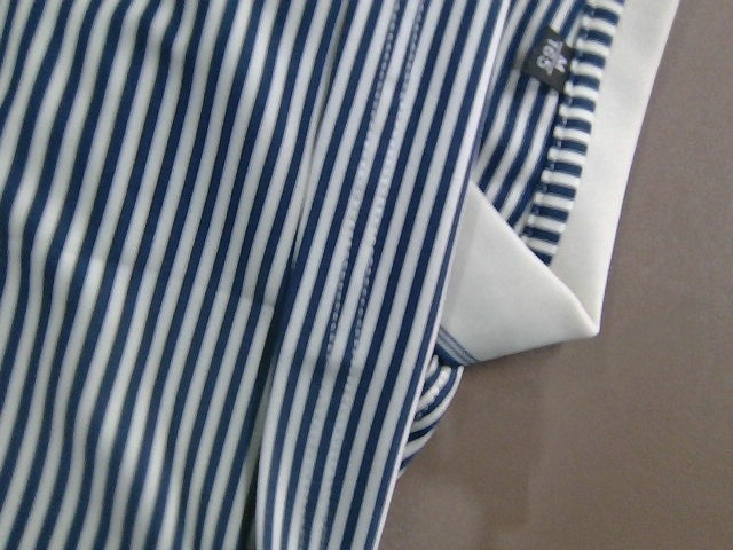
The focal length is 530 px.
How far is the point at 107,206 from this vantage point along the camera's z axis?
130mm

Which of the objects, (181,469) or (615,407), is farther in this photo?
(615,407)

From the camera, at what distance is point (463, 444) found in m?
0.159

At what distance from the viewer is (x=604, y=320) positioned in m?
0.169

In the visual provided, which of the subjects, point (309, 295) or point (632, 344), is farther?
point (632, 344)

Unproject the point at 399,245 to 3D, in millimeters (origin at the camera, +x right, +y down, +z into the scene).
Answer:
(8, -7, 139)

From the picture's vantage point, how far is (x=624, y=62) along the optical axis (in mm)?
159

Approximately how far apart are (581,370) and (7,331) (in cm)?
16.1

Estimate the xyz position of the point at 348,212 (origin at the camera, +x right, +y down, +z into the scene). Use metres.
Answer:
(-0.005, -0.016, 0.139)

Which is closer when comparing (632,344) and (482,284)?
(482,284)

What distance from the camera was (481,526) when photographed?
161 millimetres

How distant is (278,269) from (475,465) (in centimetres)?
8.4

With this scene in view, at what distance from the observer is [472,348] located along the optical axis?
14.8cm

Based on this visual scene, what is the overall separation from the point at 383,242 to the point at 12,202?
0.090 meters

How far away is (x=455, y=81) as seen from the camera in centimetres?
14.0

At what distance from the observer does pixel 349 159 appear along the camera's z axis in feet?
0.456

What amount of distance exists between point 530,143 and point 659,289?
0.067 meters

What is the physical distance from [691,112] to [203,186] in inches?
6.16

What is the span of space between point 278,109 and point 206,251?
0.134 feet

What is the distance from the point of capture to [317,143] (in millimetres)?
138

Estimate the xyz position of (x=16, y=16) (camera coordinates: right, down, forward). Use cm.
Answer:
(-8.4, -6.1, 12.6)
